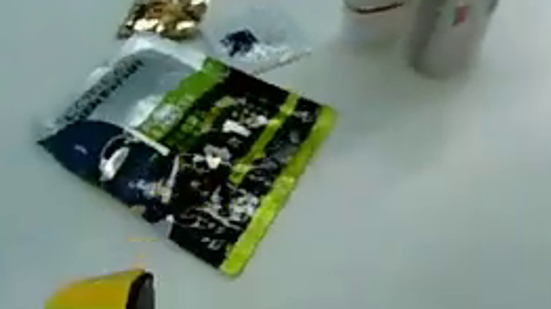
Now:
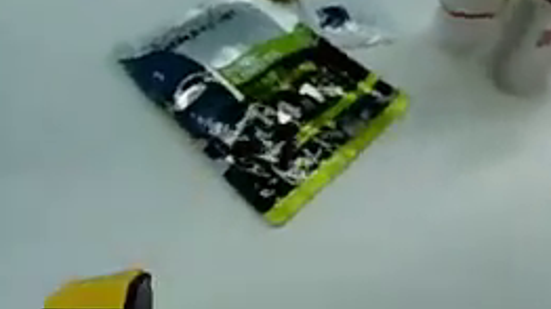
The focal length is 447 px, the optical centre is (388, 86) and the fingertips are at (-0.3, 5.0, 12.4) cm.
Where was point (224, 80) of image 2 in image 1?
[145, 137]
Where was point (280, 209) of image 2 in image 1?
[233, 257]
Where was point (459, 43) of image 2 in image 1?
[373, 40]
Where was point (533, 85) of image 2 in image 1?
[455, 65]
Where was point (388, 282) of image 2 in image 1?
[363, 305]
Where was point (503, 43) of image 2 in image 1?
[417, 29]
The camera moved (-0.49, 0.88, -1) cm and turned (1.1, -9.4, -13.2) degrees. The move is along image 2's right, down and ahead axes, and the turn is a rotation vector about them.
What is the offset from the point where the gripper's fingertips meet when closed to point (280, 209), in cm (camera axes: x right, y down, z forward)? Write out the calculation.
In image 1: (233, 257)
Lens distortion: too large to triangulate
Depth ~ 20.9 cm
Right of the camera ~ -5.3 cm
Down from the camera ~ 6.0 cm
Offset = (right, down, depth) - fingertips = (-5.3, 6.0, 20.9) - (-0.3, 5.0, 12.4) = (-5.0, 1.0, 8.5) cm
Between the fingers? no
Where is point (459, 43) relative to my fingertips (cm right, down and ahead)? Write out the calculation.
In image 1: (373, 40)
Lens distortion: too large to triangulate
Depth ~ 32.0 cm
Right of the camera = (x - centre x) * depth / focal length = (459 - 388) * 32.0 / 447 = 5.1 cm
Down from the camera = (y - centre y) * depth / focal length = (43 - 86) * 32.0 / 447 = -3.1 cm
Offset = (right, down, depth) - fingertips = (5.1, -3.1, 32.0) - (-0.3, 5.0, 12.4) = (5.4, -8.1, 19.6) cm
Between the fingers? no
